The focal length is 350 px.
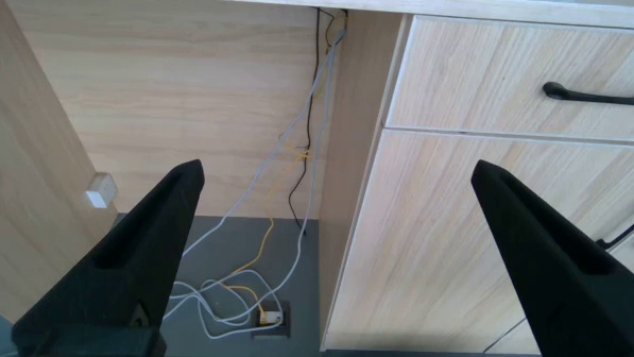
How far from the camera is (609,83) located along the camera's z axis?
36.1 centimetres

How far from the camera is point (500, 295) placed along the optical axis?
0.70 meters

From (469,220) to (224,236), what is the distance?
90.8 cm

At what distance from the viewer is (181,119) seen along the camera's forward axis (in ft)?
3.30

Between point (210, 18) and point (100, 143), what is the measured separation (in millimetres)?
543

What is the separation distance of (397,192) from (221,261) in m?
0.85

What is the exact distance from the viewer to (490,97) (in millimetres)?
372

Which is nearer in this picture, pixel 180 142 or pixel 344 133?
pixel 344 133

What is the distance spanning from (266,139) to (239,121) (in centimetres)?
9.3

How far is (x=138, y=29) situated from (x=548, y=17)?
0.83m

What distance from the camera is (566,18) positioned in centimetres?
31.4

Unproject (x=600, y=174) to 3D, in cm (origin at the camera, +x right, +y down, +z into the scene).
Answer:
(35.8, -0.5, 45.5)

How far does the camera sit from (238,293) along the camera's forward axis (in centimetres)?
110.8

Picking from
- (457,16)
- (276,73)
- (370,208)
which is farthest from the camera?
(276,73)

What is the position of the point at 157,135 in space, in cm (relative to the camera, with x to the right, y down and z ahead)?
(-46.4, -12.4, 104.8)

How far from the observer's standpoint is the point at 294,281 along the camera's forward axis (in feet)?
3.76

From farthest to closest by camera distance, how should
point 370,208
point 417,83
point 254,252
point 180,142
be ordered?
1. point 254,252
2. point 180,142
3. point 370,208
4. point 417,83

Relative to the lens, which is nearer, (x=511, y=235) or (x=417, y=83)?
(x=511, y=235)

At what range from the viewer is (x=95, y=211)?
113.6 centimetres

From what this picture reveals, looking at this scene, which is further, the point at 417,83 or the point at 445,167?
the point at 445,167

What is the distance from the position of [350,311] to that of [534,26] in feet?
2.06

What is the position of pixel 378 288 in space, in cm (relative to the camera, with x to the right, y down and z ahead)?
(11.9, 21.2, 68.5)

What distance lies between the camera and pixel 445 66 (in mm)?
348
